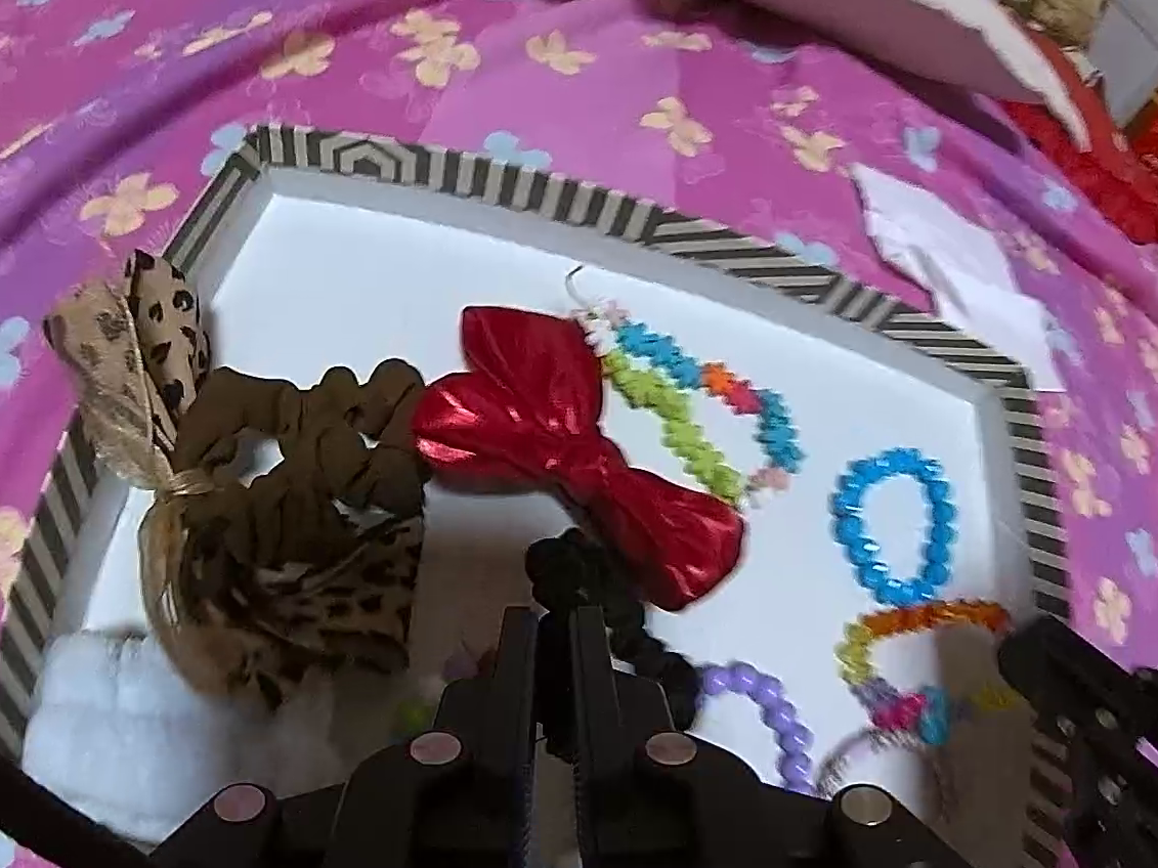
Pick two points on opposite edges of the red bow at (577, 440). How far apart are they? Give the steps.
Real size ≈ 9.5 cm
Edge pixels: (466, 371), (741, 541)
Size in the image = √((741 − 466)² + (541 − 371)²) = 323 px
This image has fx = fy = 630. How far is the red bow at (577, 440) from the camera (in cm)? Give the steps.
Distance from the camera = focal length × real size ÷ size in the image = 630 × 9.5 ÷ 323 = 18.5 cm
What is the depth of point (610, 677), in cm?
9.4
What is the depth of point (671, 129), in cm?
27.9
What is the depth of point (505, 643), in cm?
10.6
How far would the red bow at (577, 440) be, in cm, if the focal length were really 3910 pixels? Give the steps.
Distance from the camera = focal length × real size ÷ size in the image = 3910 × 9.5 ÷ 323 = 115.0 cm
